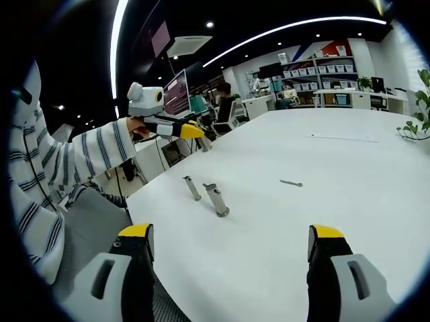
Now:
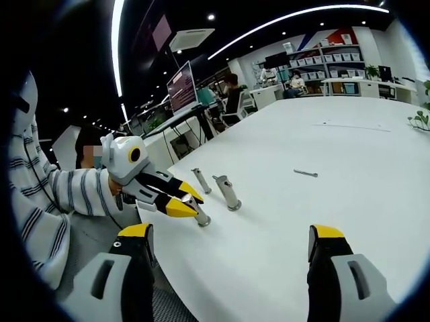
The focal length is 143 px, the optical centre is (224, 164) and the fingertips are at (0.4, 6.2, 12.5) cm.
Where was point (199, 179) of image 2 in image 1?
[190, 186]
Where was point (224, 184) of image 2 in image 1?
[214, 192]
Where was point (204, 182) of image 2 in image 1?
[194, 189]
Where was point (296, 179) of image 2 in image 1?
[283, 188]
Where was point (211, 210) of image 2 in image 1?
[201, 215]
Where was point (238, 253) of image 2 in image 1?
[226, 255]
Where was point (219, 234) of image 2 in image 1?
[209, 238]
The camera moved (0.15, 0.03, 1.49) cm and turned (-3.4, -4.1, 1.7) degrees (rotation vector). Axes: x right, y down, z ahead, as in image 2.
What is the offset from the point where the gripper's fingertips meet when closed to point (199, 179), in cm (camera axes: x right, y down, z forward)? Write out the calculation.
Match in image 1: (190, 186)
Lens distortion: small
Corrected for the turn = (190, 186) rotated by (3.4, 4.1, -1.7) degrees = (201, 178)
Parallax in x = 201 - 199 = 2 px, too small to triangulate
Estimated depth ~ 29.9 cm
Right of the camera = (x - centre x) * depth / focal length = (199 - 224) * 29.9 / 143 = -5.2 cm
Down from the camera = (y - centre y) * depth / focal length = (179 - 164) * 29.9 / 143 = 3.1 cm
Offset = (right, down, depth) - fingertips = (-5.2, 3.1, 29.9) - (0.4, 6.2, 12.5) = (-5.6, -3.1, 17.4) cm
Would the fingertips close on that exact spot? no
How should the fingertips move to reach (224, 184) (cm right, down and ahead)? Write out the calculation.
Match in image 1: (214, 192)
Lens distortion: small
Corrected for the turn = (214, 192) rotated by (3.4, 4.1, -1.7) degrees = (225, 183)
Parallax in x = 225 - 224 = 1 px, too small to triangulate
Estimated depth ~ 21.7 cm
Right of the camera ~ 0.1 cm
Down from the camera ~ 3.2 cm
Offset = (right, down, depth) - fingertips = (0.1, 3.2, 21.7) - (0.4, 6.2, 12.5) = (-0.3, -3.0, 9.2) cm
Would the fingertips close on that exact spot? no
